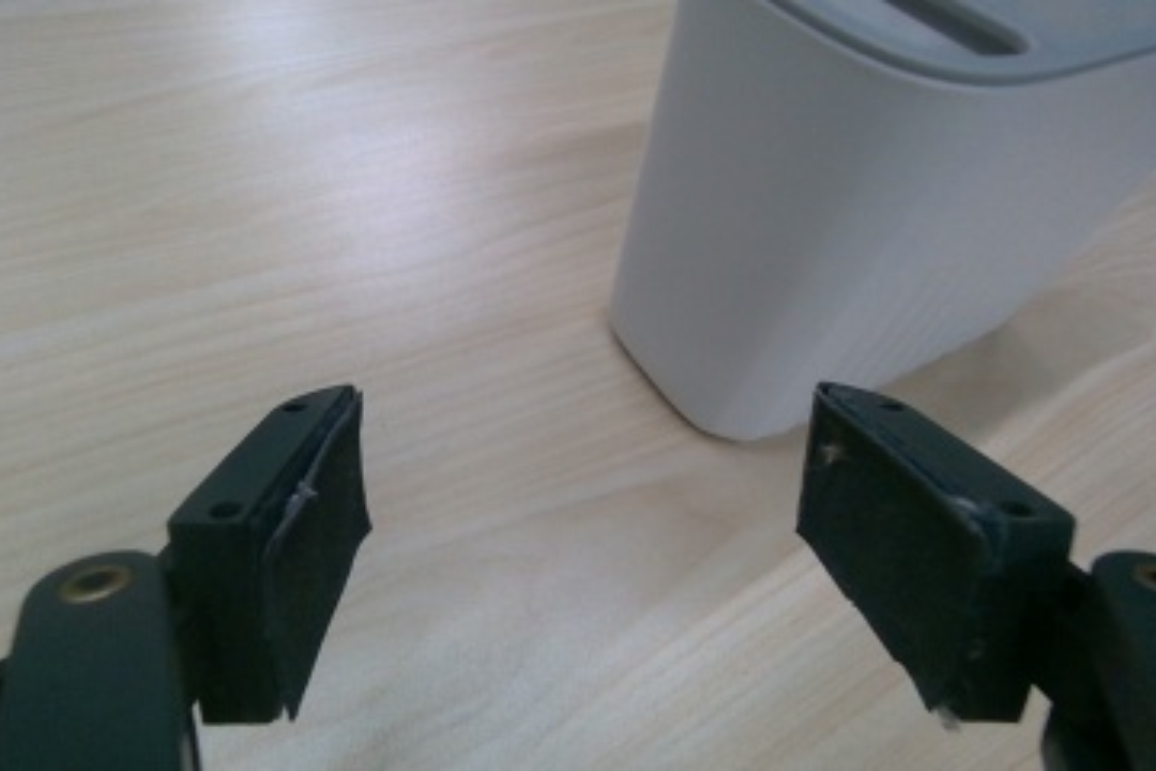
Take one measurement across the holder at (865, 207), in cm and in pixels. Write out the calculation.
Physical size ≈ 13.9 cm
Edges: (630, 220), (1106, 220)
Size in pixels = 1106 - 630 = 476 px
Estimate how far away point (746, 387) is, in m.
0.18
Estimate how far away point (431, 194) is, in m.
0.26
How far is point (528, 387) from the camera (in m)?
0.21
